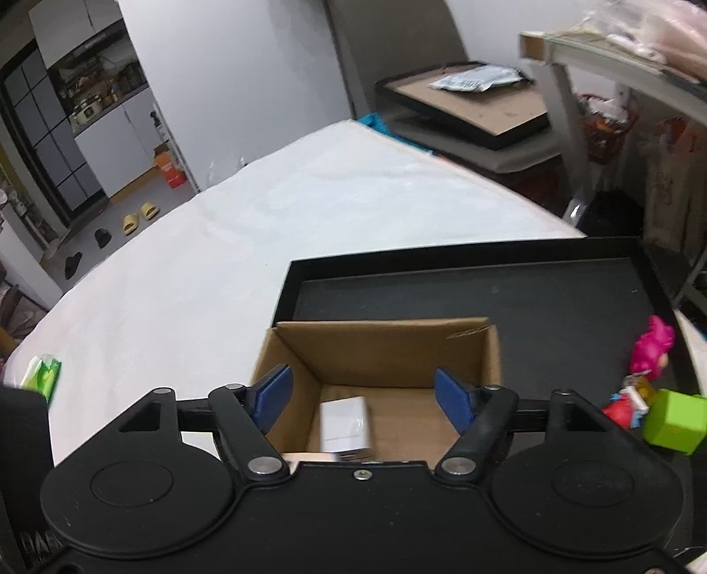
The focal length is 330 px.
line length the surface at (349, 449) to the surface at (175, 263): 16.9 inches
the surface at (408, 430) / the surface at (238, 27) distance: 63.9 inches
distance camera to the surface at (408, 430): 9.5 inches
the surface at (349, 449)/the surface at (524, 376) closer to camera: The surface at (349, 449)
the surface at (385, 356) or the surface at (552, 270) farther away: The surface at (552, 270)
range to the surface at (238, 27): 40.9 inches
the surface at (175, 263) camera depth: 18.9 inches
